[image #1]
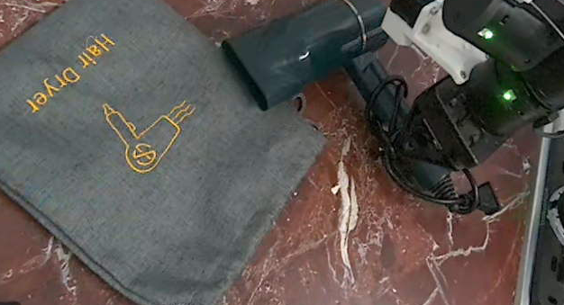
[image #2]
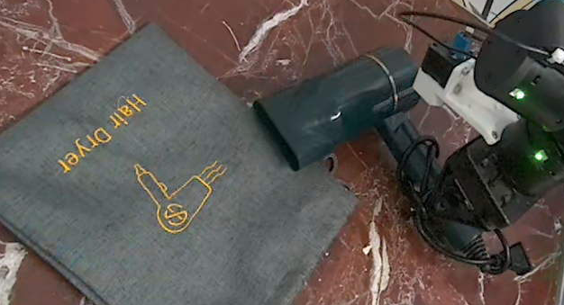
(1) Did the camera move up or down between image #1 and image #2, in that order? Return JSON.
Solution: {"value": "up"}
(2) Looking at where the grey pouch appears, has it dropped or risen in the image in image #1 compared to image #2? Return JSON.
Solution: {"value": "risen"}
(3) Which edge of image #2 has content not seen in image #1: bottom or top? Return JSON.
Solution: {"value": "top"}
